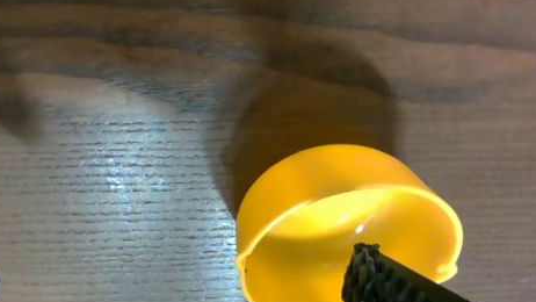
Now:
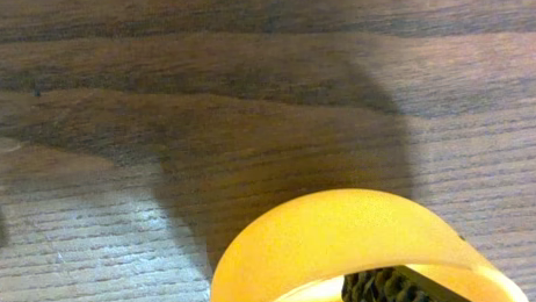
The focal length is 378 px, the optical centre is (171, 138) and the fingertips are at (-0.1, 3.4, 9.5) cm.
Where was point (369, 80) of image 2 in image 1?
[374, 69]
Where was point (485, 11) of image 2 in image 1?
[464, 29]
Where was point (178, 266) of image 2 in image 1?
[210, 197]
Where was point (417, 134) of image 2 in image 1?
[404, 114]
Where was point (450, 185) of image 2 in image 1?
[422, 156]
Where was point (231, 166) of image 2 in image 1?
[264, 121]
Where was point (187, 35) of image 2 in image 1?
[248, 18]
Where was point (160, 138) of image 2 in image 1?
[215, 94]
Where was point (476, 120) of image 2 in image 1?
[446, 108]
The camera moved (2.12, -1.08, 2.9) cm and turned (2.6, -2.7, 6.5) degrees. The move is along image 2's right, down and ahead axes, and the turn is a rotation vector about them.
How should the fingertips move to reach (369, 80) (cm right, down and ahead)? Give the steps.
Match in image 1: (374, 69)
Lens distortion: small, but the parallax is too slight for a reliable depth
Depth ≈ 9.0 cm
Right of the camera = (x - centre x) × depth / focal length = (369 - 171) × 9.0 / 378 = 4.7 cm
Down from the camera = (y - centre y) × depth / focal length = (80 - 138) × 9.0 / 378 = -1.4 cm
From the fingertips = (right, down, depth) - fingertips = (4.7, -1.4, 9.0) - (-0.1, 3.4, 9.5) = (4.8, -4.8, -0.5) cm
Between the fingers? no
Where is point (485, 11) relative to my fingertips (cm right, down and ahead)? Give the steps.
Match in image 1: (464, 29)
Lens distortion: small
With the camera's turn undone = (464, 29) rotated by (-2.6, 2.7, -6.5) degrees = (475, 10)
Parallax in x = 475 - 485 = -10 px
Pixels from centre = 475 - 171 = 304 px
Depth = (focal length × move right - pixels from centre × move ahead) / parallax = (378 × 2.12 - 304 × 2.9) / (-10) = (801.36 - 881.6) / (-10) = -80.24 / (-10) = 8.0 cm
Right of the camera = (x - centre x) × depth / focal length = (485 - 171) × 8.0 / 378 = 6.6 cm
Down from the camera = (y - centre y) × depth / focal length = (11 - 138) × 8.0 / 378 = -2.7 cm
From the fingertips = (right, down, depth) - fingertips = (6.6, -2.7, 8.0) - (-0.1, 3.4, 9.5) = (6.7, -6.1, -1.5) cm
Between the fingers? no
